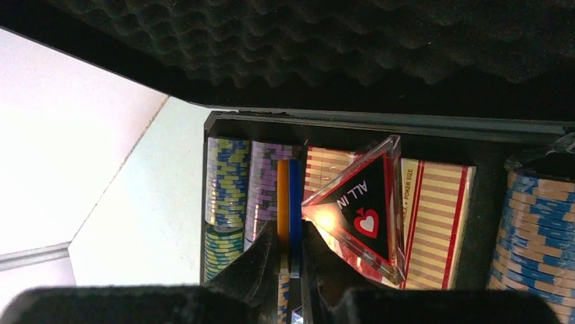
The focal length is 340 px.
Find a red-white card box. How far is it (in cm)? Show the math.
Location: (436, 223)
Edge pixels: (404, 223), (462, 230)
Size in pixels = √((462 - 404)² + (230 - 223)²) = 58 px
Real size ≈ 2.6 cm
Distance = focal length · real size / size in pixels = 340 · 2.6 / 58 = 15.2 cm
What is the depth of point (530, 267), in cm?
12.3
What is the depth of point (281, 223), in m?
0.125
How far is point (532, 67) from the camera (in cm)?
12.1
